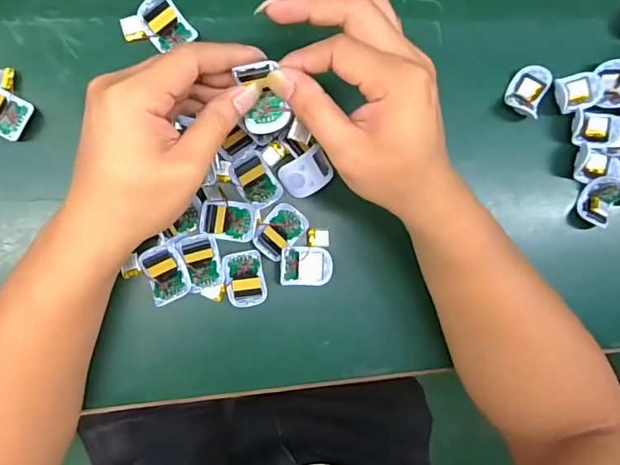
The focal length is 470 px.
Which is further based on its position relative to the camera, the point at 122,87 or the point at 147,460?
the point at 147,460

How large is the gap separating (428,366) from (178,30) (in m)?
0.33

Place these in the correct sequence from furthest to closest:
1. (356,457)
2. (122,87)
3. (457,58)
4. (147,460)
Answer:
(356,457) > (147,460) > (457,58) > (122,87)

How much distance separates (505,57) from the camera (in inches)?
16.74

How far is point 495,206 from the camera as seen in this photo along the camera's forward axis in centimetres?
42.2

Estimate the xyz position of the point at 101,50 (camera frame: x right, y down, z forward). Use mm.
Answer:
(-158, -138, 347)

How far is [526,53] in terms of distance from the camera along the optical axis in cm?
42.8

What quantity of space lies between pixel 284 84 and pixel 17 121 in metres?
0.20

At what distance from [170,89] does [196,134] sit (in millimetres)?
28

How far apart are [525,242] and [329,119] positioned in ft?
0.78

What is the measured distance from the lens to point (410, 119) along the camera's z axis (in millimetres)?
269

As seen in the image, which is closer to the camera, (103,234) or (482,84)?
(103,234)

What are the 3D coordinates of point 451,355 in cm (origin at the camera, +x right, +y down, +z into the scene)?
(11.3, 9.9, 38.7)

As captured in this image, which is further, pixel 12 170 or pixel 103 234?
pixel 12 170

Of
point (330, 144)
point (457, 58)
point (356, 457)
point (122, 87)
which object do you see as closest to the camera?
point (122, 87)

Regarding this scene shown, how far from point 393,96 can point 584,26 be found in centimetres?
28.4

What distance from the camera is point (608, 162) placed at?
0.43 meters

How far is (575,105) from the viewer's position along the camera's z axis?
1.392 ft

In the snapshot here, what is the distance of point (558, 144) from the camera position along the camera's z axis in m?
0.43

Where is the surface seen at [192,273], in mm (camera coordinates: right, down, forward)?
(-90, 31, 356)

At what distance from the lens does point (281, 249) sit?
36.3cm

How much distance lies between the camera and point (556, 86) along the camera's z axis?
42.1cm

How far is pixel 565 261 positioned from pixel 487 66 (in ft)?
0.61
